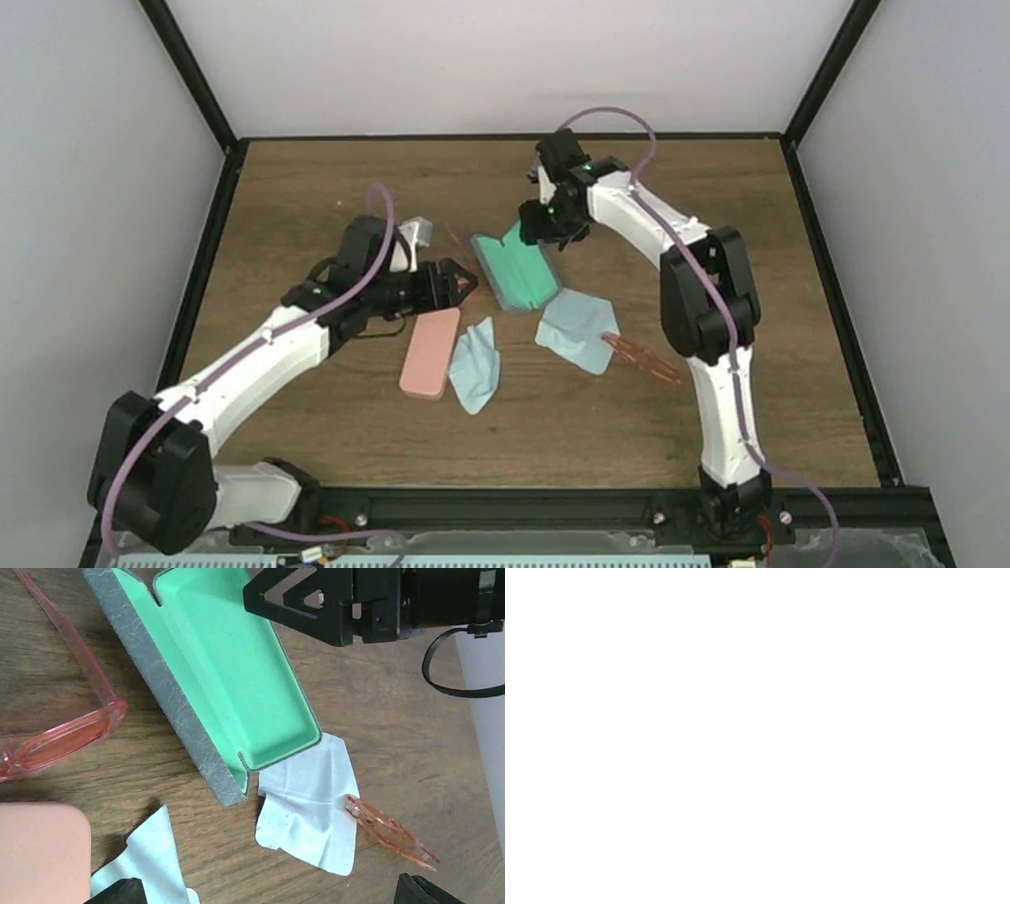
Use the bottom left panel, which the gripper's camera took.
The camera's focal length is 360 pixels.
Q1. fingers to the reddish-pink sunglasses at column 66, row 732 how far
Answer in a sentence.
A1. It measures 141 mm.

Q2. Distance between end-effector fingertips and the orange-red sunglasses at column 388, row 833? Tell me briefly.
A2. 341 mm, roughly.

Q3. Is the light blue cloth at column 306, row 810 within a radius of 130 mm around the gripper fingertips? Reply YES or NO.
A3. NO.

